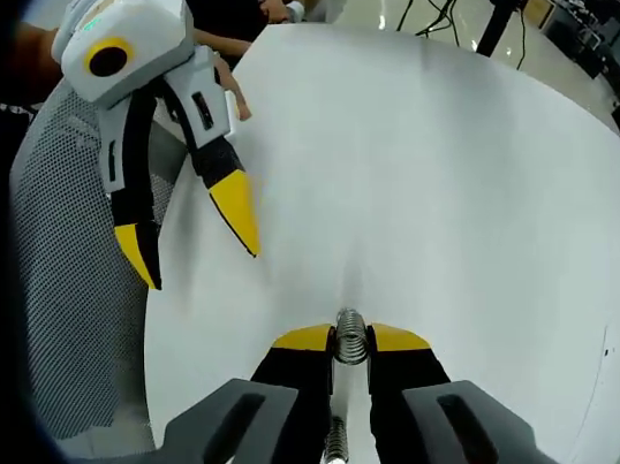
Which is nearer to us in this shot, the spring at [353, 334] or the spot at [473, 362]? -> spring at [353, 334]
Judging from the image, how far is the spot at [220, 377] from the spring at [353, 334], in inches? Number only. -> 5.4
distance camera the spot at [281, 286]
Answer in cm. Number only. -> 18.8
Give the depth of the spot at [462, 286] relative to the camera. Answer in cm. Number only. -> 17.1
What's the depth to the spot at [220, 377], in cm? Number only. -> 17.1
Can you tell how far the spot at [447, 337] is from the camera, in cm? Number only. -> 16.1
